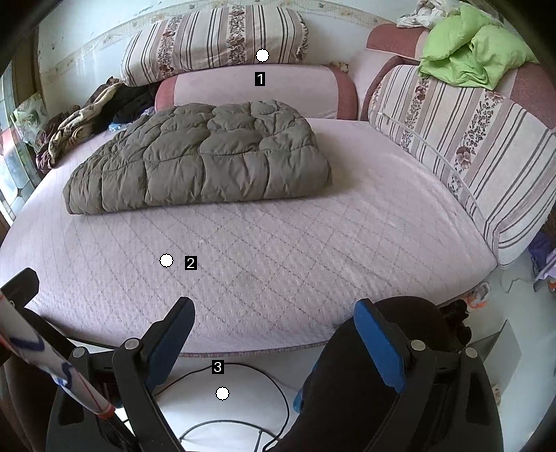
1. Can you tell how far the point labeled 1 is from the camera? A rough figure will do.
roughly 0.59m
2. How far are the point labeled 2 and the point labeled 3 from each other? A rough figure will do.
roughly 0.45m
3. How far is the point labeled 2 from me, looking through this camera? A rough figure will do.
roughly 0.26m
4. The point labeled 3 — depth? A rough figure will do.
roughly 0.47m
